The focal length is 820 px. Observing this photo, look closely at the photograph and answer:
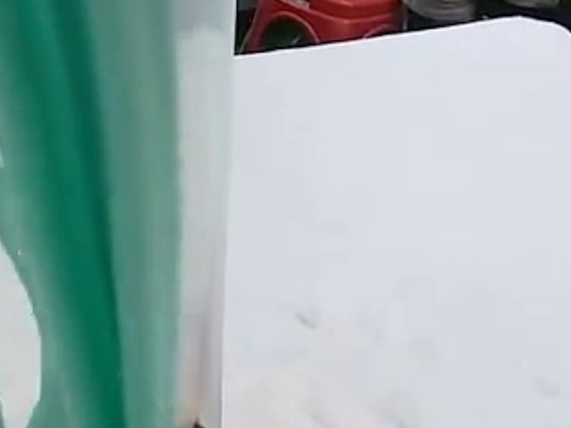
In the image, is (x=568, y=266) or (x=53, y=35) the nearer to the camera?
(x=53, y=35)

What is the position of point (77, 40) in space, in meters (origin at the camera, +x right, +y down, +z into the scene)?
(-0.022, -0.018, 0.087)

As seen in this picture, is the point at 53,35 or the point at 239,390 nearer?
the point at 53,35

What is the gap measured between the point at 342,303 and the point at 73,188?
27.5 centimetres

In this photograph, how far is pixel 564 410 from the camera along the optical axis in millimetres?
325

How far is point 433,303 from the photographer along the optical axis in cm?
37.0

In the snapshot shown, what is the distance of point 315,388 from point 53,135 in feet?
0.778

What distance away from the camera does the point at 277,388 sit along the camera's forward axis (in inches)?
12.13

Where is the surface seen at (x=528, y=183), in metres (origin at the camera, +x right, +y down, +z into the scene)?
(0.131, -0.016, 0.472)

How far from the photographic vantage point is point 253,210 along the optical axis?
41.3 cm

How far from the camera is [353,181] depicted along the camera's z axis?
0.450 m

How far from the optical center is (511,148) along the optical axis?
1.641 feet

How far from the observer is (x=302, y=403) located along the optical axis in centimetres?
30.4

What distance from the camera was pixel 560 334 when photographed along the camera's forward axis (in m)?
0.366

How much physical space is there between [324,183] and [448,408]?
0.164m
